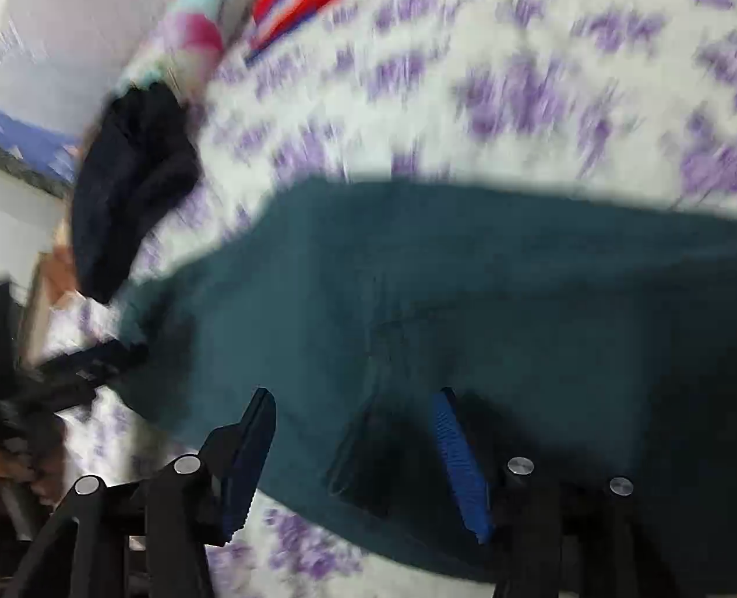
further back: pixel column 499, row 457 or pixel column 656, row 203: Pixel column 656, row 203
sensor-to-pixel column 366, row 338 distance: 163 mm
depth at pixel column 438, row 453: 129 mm
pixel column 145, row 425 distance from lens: 279 mm
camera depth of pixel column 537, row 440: 111 mm
